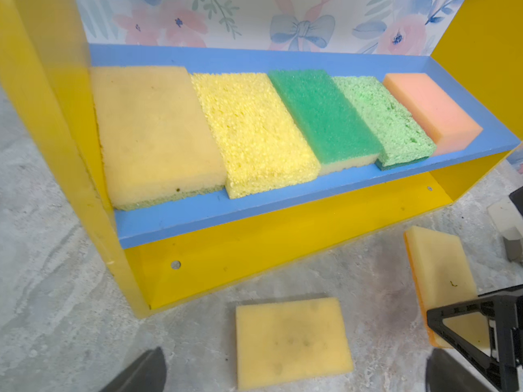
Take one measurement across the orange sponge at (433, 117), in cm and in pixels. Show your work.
True span ≈ 11.7 cm
Edge pixels: (388, 73), (464, 147)
Apparent span = √((464 − 388)² + (147 − 73)²) = 106 px
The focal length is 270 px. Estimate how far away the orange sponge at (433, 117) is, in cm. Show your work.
Depth = focal length × true span / apparent span = 270 × 11.7 / 106 = 29.8 cm
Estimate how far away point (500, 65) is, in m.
0.39
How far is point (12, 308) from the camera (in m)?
0.24
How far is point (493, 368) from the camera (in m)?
0.21
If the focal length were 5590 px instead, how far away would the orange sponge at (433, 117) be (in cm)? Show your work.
Depth = focal length × true span / apparent span = 5590 × 11.7 / 106 = 617.0 cm
